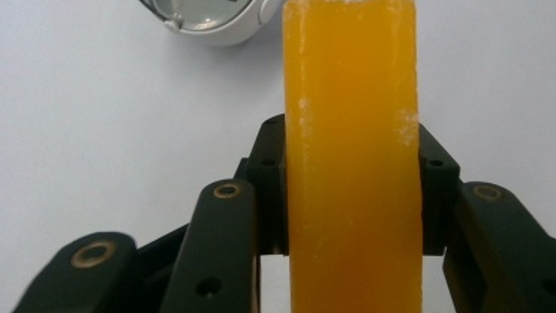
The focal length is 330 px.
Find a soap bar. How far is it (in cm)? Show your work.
Position in the image: (351, 117)
Edges: (287, 164), (418, 160)
Size in pixels = √((418 − 287)² + (164 − 160)²) = 131 px
Actual size ≈ 3.2 cm
Depth = focal length × actual size ÷ size in pixels = 330 × 3.2 ÷ 131 = 8.1 cm
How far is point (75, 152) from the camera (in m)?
0.232
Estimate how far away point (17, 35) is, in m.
0.245
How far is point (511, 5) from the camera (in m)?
0.214
